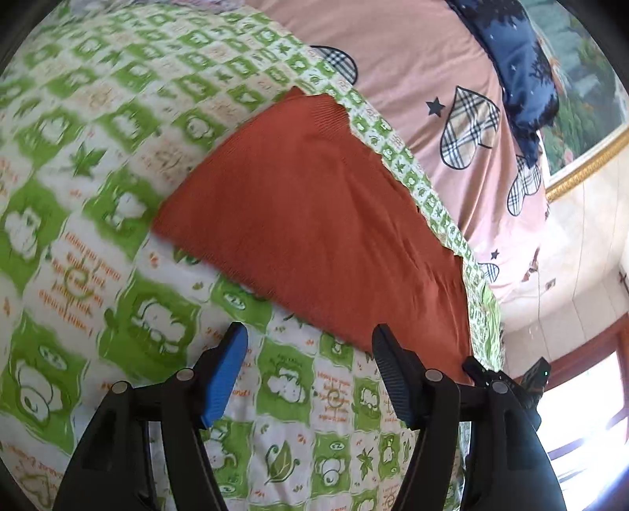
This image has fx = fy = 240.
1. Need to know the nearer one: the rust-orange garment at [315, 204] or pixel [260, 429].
pixel [260, 429]
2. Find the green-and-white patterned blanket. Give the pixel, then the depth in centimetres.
[118, 243], 9 cm
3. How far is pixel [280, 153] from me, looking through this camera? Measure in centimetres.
~18 cm
